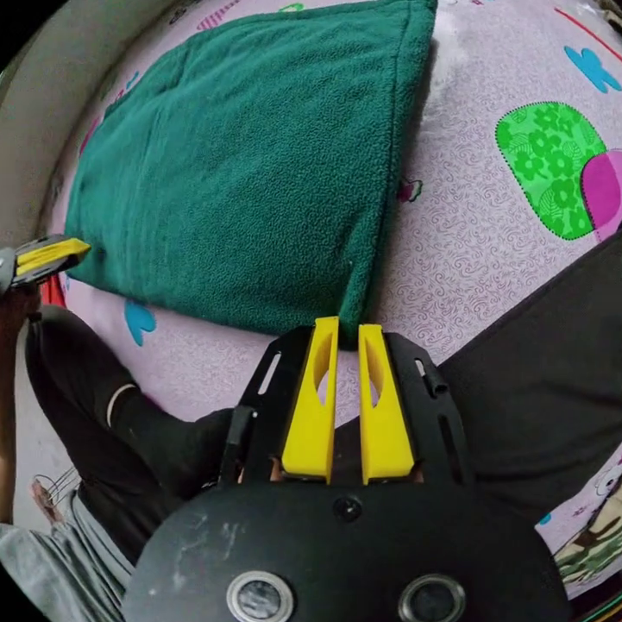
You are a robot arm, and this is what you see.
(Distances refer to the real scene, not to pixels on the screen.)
Give an estimate of the distance between point (262, 115) and point (393, 329). 0.199 meters
How far away does point (311, 181) sit from the point where this was shot? 0.139 meters
Relative to point (274, 520), how far back does point (432, 282) sit? 0.128 meters
how far away is point (407, 200) from point (311, 181) 0.080 meters
From where this photo was taken, how far away is point (242, 241)? 0.171 meters
In this picture, how far from the camera is point (262, 115)? 0.149 meters
Compute the norm of the vector from point (242, 241) to point (274, 520). 0.167 meters
